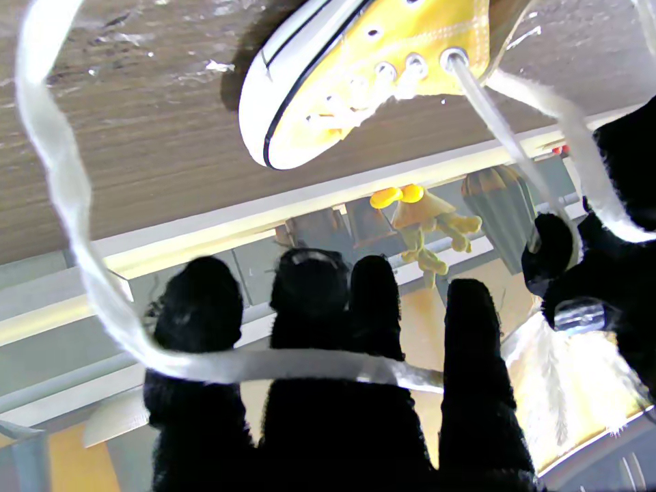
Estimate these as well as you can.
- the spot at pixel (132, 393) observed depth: 470 mm
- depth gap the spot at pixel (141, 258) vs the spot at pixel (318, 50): 264 mm
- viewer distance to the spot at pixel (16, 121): 197 mm
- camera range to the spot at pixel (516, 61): 316 mm
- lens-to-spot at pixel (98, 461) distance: 449 mm
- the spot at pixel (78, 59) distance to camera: 171 mm
